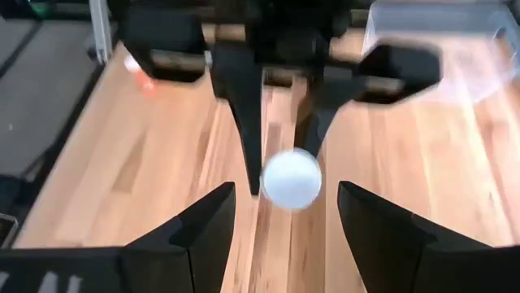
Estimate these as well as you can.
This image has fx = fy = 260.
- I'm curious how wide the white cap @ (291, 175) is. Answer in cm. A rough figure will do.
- 3 cm.
